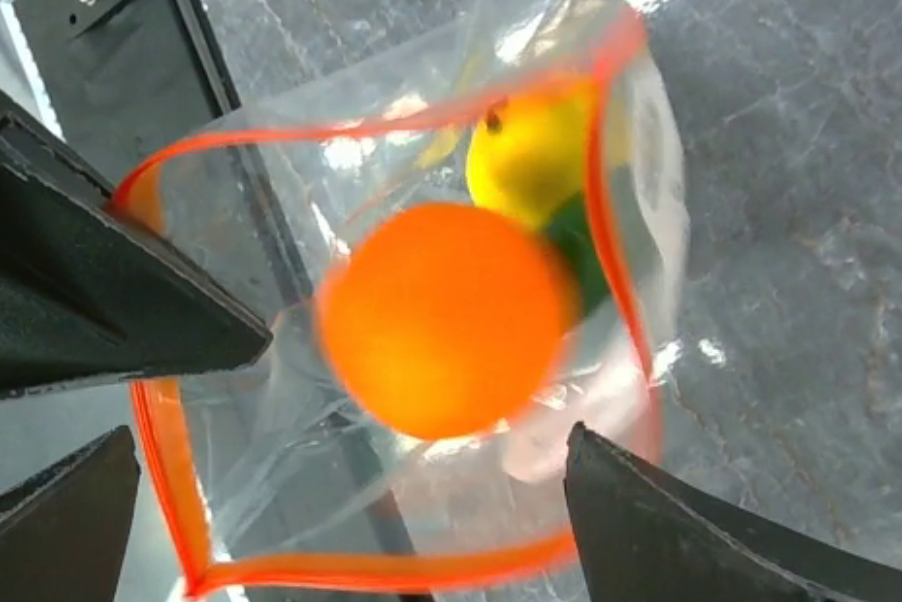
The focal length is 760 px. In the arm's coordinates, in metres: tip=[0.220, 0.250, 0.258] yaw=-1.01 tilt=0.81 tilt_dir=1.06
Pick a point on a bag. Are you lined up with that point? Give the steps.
Bag: at (369, 523)
Spot straight below the gripper: (582, 309)
Offset right in the image ≈ -0.118 m
Offset up in the image ≈ -0.133 m
Image right, in the arm's axes = (cos(yaw), sin(yaw)) = (cos(-1.01), sin(-1.01)) = (0.532, -0.847)
Image up, in the arm's axes = (-sin(yaw), cos(yaw)) = (0.847, 0.532)
Move = offset right × image right + offset up × image up = -0.118 × (0.532, -0.847) + (-0.133) × (0.847, 0.532) = (-0.175, 0.029) m
Goal = tip + move = (0.220, 0.250) + (-0.175, 0.029) = (0.045, 0.279) m
Distance to move = √((-0.175)² + 0.029²) = 0.177 m
Lined up (within 0.02 m)? 0.177 ≥ 0.02, so no
